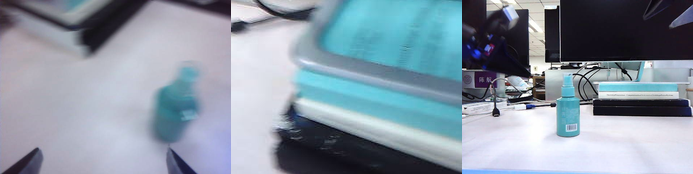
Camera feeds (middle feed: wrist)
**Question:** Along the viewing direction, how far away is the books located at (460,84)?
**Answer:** Approximately 12.2 inches.

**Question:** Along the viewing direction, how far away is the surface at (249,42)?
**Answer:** Approximately 20.8 inches.

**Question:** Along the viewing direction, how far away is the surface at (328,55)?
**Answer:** Approximately 13.6 inches.

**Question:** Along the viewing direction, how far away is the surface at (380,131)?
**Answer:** Approximately 13.1 inches.

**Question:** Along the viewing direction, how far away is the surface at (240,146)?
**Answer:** Approximately 16.5 inches.

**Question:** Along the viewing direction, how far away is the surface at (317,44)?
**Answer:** Approximately 14.1 inches.

